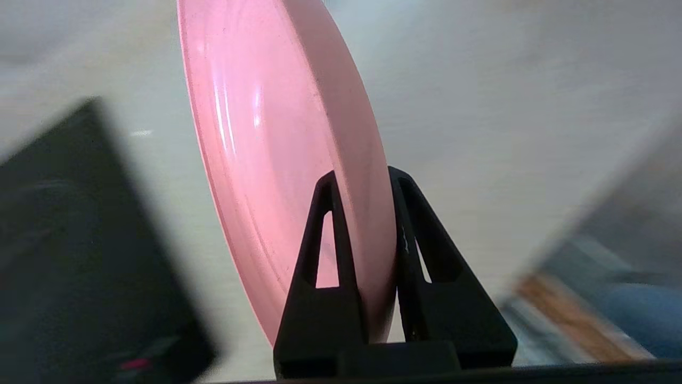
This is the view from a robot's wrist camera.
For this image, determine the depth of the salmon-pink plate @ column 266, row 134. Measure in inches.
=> 8.0 inches
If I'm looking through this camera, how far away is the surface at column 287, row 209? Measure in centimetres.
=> 19.8 centimetres
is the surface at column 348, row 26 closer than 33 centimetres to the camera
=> no
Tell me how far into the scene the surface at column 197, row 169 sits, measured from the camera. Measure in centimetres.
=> 38.0 centimetres
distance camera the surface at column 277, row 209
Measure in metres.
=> 0.209 metres
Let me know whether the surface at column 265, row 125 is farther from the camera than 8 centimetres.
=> yes
